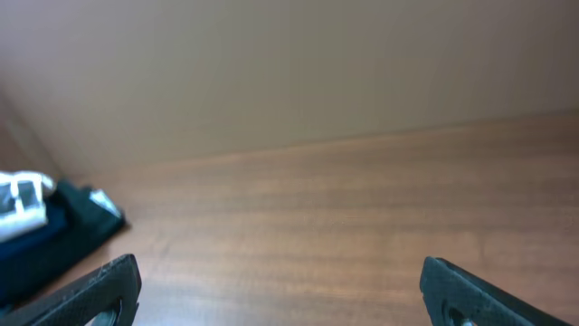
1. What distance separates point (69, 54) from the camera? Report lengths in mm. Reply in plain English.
701 millimetres from the camera.
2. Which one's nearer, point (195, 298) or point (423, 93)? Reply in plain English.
I'd say point (195, 298).
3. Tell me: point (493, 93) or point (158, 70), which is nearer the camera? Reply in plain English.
Pretty sure it's point (493, 93).
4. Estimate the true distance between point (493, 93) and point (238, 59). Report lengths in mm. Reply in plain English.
Around 482 millimetres, point to point.
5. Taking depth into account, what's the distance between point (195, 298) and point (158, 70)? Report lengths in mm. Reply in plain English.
It's about 510 millimetres.
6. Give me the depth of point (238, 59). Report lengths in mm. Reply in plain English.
The camera is 600 millimetres from point (238, 59).
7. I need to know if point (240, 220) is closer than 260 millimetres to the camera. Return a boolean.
False
